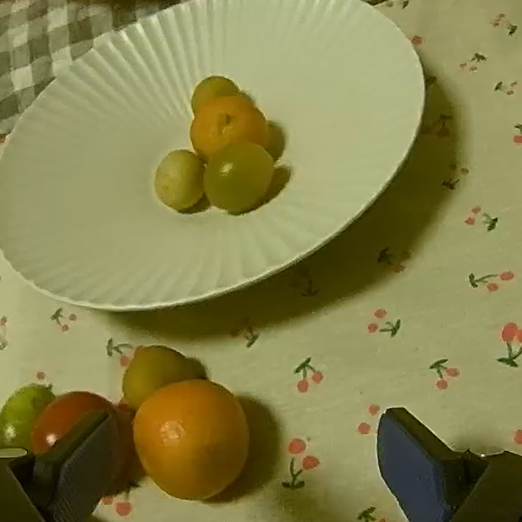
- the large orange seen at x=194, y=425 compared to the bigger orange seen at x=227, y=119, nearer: large orange
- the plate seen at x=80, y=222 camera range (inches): 12
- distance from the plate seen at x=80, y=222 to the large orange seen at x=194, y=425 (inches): 5
